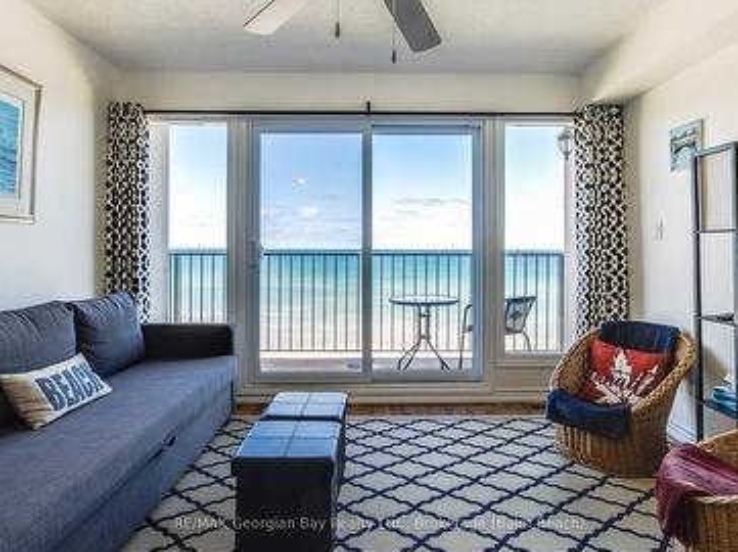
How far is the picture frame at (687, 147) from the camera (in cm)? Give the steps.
Edges: (686, 123), (686, 170)
Real span ~ 28.4 cm
Apparent span = 170 - 123 = 47 px
Focal length ~ 510 px
Distance from the camera = focal length * real span / apparent span = 510 * 28.4 / 47 = 308.2 cm
